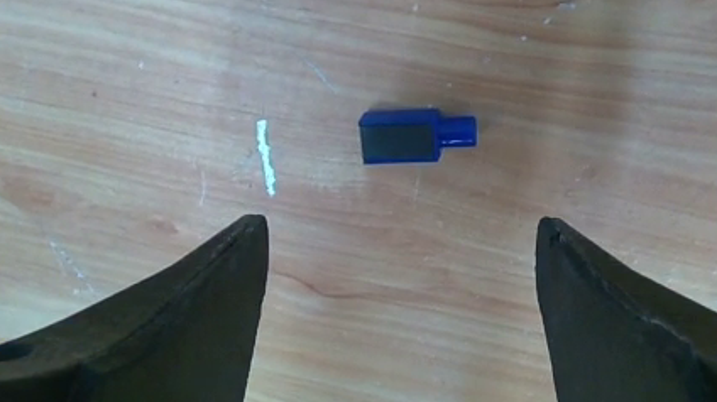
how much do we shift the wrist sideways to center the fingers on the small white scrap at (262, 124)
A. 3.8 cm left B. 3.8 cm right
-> A.
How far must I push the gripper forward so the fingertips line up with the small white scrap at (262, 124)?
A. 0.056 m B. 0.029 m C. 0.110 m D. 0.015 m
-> A.
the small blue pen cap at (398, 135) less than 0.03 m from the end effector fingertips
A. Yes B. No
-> B.
